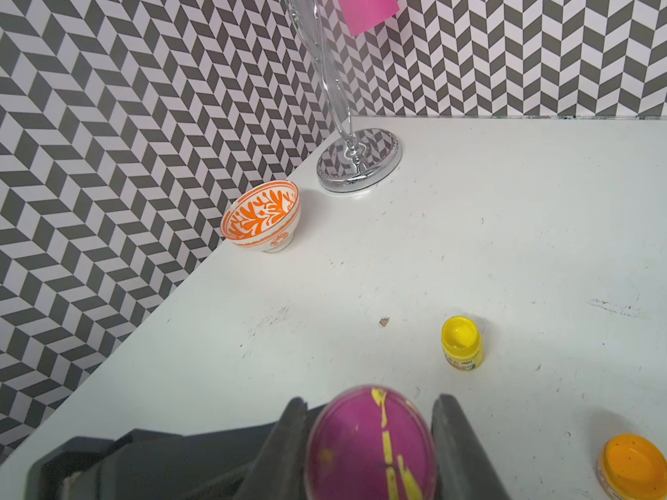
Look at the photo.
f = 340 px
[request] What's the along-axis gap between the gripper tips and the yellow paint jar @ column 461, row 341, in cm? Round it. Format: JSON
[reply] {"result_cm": 15}
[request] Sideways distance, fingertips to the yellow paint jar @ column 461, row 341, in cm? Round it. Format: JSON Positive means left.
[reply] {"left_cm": -9}
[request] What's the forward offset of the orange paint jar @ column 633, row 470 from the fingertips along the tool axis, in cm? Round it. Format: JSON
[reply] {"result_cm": 6}
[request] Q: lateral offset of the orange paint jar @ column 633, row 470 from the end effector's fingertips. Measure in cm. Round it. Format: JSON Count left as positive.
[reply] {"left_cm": -16}
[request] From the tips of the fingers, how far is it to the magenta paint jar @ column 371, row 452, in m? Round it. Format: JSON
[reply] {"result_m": 0.02}
